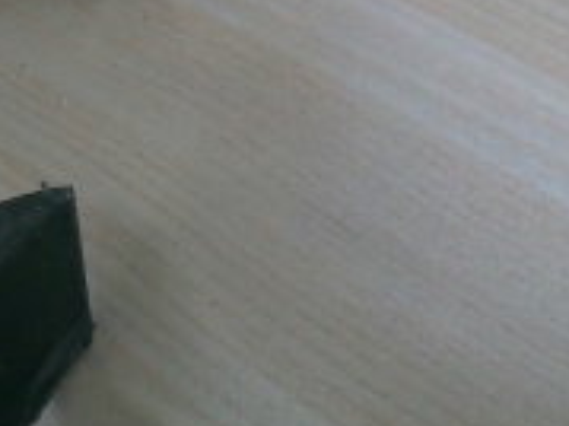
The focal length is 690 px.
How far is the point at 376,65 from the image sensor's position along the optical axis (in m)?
0.116

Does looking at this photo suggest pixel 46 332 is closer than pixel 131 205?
Yes

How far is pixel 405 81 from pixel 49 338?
68mm

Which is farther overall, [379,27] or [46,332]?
[379,27]

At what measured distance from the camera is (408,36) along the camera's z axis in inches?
4.65

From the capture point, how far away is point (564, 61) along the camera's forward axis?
0.371 ft

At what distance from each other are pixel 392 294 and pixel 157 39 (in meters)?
0.061

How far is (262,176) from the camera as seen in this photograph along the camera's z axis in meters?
0.110

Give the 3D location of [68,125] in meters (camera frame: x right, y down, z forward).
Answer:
(-0.035, -0.015, 0.117)

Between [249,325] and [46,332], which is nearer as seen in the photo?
[46,332]

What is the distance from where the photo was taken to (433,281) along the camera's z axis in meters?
0.101

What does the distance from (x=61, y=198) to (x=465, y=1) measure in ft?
0.256

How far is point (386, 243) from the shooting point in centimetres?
10.4

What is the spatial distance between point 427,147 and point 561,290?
30mm

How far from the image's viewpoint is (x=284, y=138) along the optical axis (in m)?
0.113

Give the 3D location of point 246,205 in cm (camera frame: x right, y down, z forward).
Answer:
(-0.6, -0.1, 10.8)

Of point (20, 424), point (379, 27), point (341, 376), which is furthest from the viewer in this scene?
point (379, 27)

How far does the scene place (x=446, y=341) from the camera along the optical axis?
0.318 ft

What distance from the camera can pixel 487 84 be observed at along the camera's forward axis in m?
0.113

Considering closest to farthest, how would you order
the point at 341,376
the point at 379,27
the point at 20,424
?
the point at 20,424 → the point at 341,376 → the point at 379,27

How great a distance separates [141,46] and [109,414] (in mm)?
62

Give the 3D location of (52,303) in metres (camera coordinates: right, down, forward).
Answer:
(-0.026, 0.010, 0.081)

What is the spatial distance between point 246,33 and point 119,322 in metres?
0.054
